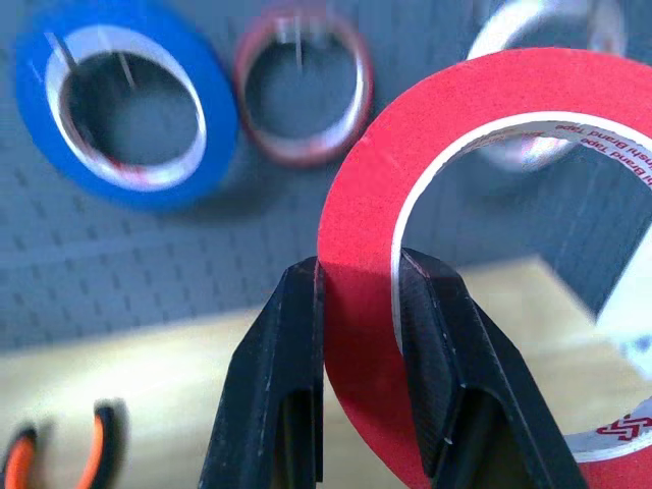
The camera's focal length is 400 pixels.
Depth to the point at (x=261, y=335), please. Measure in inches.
Roughly 2.8 inches.

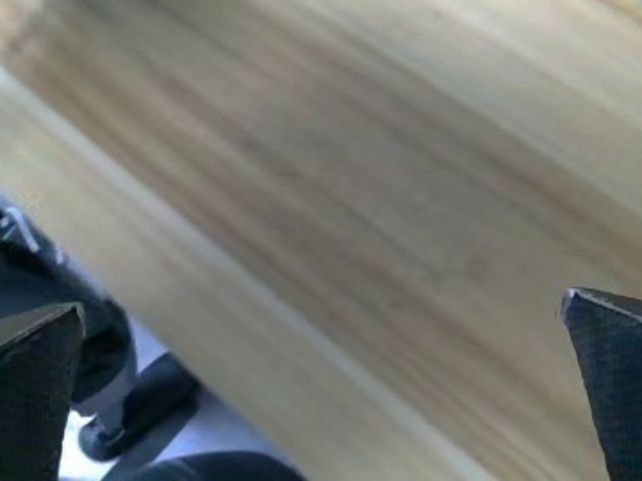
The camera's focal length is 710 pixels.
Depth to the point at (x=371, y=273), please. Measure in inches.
Roughly 13.8 inches.

